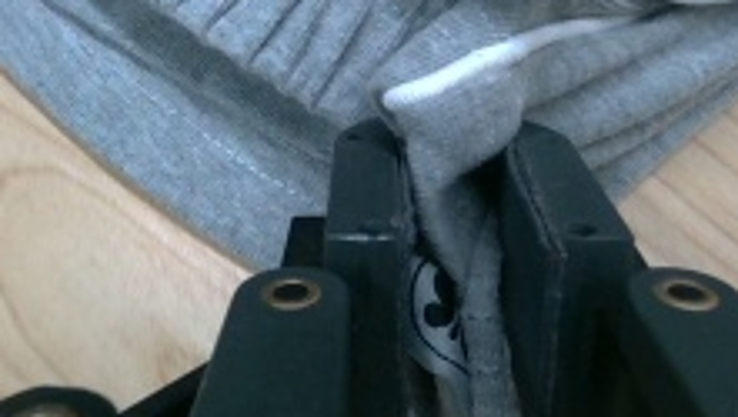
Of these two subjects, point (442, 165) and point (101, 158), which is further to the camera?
point (101, 158)

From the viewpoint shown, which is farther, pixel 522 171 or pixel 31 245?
pixel 31 245

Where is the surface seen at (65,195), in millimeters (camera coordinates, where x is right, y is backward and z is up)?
(-50, -120, 2)

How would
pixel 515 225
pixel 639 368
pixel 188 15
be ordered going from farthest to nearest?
1. pixel 188 15
2. pixel 515 225
3. pixel 639 368

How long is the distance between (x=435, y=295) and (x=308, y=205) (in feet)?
0.070

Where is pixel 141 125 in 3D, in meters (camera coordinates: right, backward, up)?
(-0.033, -0.107, 0.012)

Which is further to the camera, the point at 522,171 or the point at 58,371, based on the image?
the point at 58,371

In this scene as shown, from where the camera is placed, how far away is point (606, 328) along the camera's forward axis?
7.3 cm

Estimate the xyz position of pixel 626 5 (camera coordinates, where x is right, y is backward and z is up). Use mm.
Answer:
(35, -96, 28)

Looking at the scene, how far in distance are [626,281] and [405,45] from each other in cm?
4.1

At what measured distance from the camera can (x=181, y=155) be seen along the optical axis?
4.08 inches

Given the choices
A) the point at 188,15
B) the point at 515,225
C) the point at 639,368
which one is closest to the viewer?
the point at 639,368

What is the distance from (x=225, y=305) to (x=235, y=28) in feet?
0.136

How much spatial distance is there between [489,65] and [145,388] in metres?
0.066

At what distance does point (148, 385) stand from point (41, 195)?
0.037 m

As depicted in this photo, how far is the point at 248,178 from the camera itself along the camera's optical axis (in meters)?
0.102

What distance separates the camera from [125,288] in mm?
113

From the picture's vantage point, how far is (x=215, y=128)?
0.350ft

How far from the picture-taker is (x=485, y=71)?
89mm

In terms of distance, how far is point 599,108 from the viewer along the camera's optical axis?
0.100 meters

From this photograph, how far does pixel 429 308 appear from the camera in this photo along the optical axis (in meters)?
0.092

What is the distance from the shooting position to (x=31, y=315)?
0.112 metres
